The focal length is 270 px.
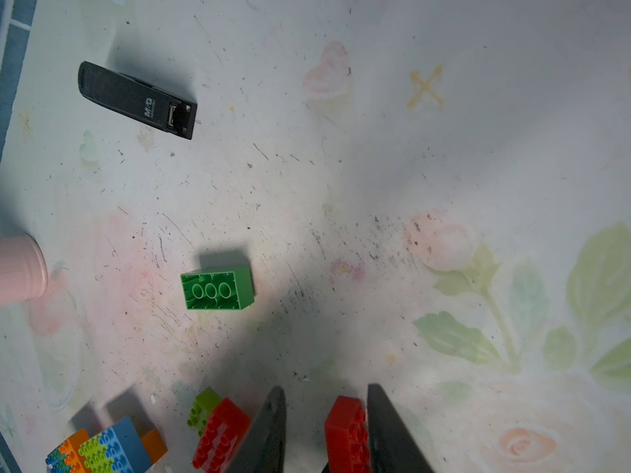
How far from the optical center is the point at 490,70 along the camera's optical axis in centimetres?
15.4

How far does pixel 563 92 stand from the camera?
0.463 feet

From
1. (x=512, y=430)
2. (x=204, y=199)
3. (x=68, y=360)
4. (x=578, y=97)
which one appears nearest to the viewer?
(x=578, y=97)

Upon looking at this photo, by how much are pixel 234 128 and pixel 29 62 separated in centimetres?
35.2

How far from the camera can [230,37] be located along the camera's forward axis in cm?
22.4

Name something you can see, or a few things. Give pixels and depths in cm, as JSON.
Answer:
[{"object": "red brick", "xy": [345, 434], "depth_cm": 18.8}]

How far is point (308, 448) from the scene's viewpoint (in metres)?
0.244

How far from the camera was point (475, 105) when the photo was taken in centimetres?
15.8

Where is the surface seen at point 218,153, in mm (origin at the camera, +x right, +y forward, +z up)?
(-88, 245, 70)

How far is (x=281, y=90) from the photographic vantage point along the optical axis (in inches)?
8.30

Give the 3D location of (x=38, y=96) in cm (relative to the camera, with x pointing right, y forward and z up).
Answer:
(-36.4, 36.1, 17.1)

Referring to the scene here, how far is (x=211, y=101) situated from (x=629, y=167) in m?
0.284

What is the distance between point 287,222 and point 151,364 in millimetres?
259

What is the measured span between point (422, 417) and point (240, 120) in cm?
26.4

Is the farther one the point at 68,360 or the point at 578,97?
the point at 68,360

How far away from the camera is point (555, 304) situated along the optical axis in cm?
15.4

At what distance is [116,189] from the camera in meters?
0.309

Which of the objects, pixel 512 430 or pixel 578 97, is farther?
pixel 512 430
